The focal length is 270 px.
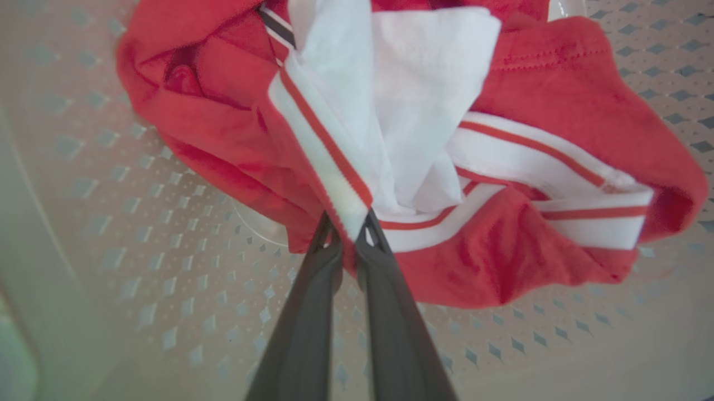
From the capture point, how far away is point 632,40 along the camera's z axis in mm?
153

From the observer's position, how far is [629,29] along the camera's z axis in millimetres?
152

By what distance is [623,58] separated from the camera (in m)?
0.16

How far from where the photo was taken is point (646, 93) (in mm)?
152
